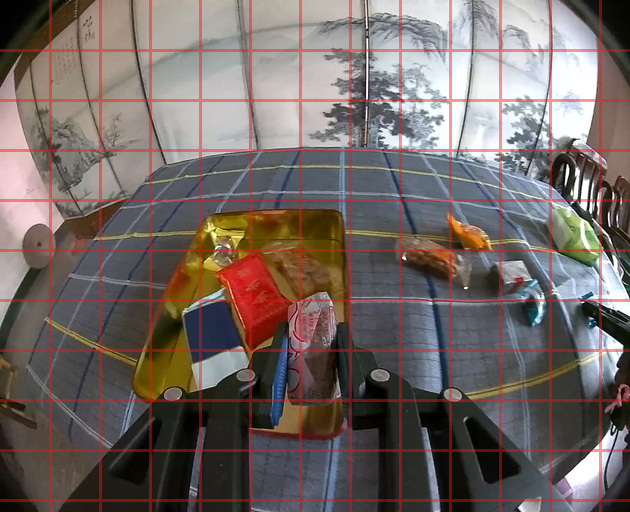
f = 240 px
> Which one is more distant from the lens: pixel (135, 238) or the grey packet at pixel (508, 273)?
pixel (135, 238)
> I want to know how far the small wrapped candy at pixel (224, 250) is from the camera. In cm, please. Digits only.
28.6
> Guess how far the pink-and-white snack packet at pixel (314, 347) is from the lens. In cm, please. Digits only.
9.8
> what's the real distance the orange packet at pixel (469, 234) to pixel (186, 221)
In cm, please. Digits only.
43.6
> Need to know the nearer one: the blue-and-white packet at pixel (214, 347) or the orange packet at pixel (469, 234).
blue-and-white packet
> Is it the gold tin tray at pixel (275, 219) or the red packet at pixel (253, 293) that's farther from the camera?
gold tin tray
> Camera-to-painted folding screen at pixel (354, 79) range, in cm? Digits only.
73.5
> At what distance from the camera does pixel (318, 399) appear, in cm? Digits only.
9.1
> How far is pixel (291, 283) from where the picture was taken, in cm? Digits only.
25.9
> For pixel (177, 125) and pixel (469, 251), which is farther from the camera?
pixel (177, 125)
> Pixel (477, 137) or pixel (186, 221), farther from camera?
pixel (477, 137)
